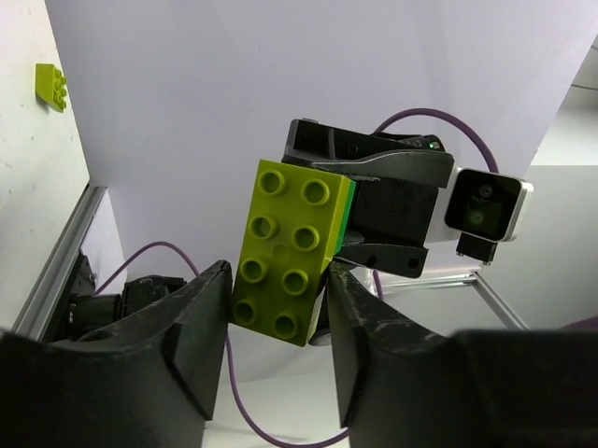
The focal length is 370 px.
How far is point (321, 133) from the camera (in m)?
0.220
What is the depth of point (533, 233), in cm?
109.8
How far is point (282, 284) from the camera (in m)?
0.134
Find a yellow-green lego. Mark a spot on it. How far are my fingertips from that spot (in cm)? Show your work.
Where the fingertips would meet: pixel (278, 268), depth ≈ 14.9 cm
Yellow-green lego: pixel (297, 217), depth ≈ 13.5 cm
Ahead = object depth - fingertip depth = 13.5 - 14.9 = -1.4 cm
Right of the fingertips ≈ 0.7 cm
Down from the fingertips ≈ -2.1 cm
Straight-line distance = √(ahead² + right² + down²) = √((-1.4)² + 0.7² + (-2.1)²) = 2.6 cm
